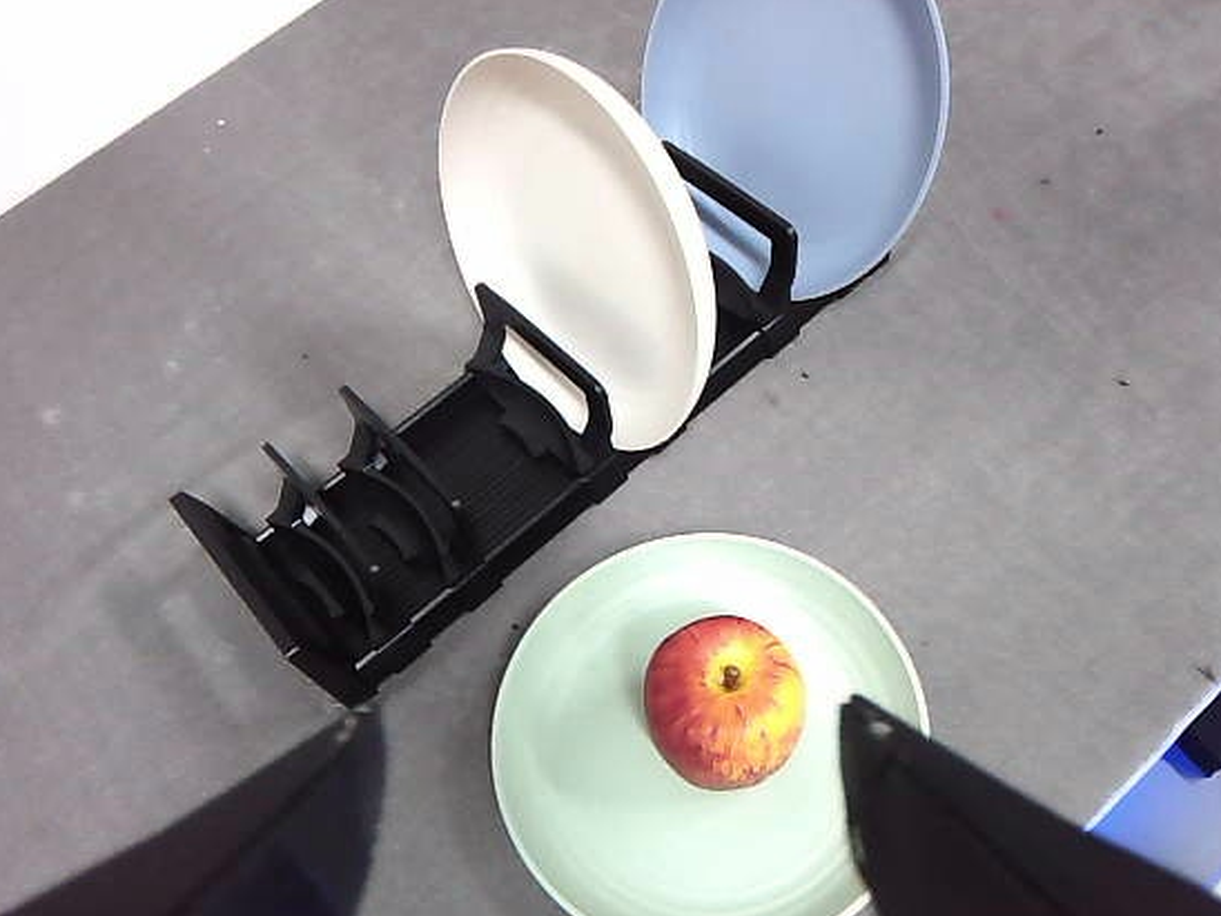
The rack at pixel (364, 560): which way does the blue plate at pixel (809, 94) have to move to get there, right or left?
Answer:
Left
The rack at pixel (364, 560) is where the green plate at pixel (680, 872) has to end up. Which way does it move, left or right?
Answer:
Left
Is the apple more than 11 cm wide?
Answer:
No
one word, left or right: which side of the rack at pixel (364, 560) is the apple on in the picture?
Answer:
Right
